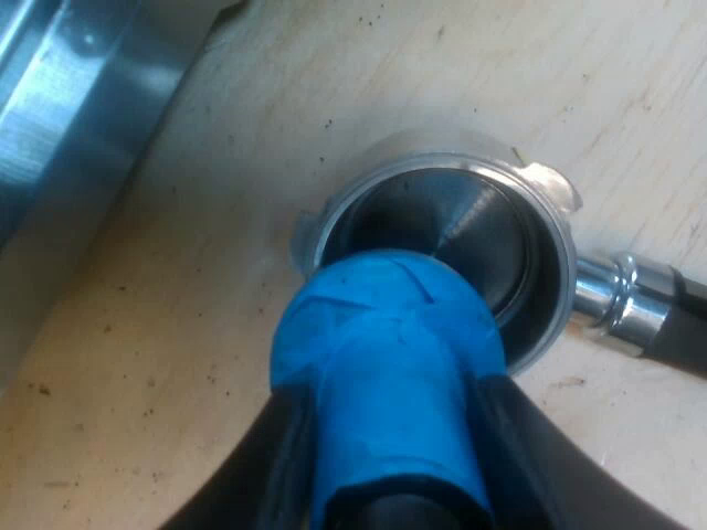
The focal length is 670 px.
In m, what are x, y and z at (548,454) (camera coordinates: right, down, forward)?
(0.025, 0.023, 0.089)

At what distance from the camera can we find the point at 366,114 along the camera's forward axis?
0.580ft

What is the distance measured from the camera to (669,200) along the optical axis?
7.33 inches

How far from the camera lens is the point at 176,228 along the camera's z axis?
17.2 centimetres

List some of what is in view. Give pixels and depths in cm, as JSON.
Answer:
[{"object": "holder", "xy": [442, 162], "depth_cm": 13.6}, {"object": "espresso machine", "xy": [66, 122], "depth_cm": 13.9}, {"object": "tamper", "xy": [381, 353], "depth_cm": 11.0}, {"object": "handle", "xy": [657, 304], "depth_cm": 16.6}]

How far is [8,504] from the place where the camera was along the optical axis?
17.0cm

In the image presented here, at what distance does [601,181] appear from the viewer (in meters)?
0.184

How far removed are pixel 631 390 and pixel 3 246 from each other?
0.159 metres

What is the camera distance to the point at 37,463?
170mm

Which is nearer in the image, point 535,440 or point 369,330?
point 535,440

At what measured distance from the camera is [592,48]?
183 mm

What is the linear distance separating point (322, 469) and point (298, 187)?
100mm

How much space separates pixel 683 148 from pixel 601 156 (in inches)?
0.92

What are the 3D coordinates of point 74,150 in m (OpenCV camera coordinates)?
(-0.062, -0.028, 0.146)

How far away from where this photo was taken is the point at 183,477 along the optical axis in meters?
0.174

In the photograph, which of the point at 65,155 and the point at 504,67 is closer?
the point at 65,155

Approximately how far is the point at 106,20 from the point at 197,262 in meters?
0.062

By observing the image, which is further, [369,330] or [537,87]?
[537,87]
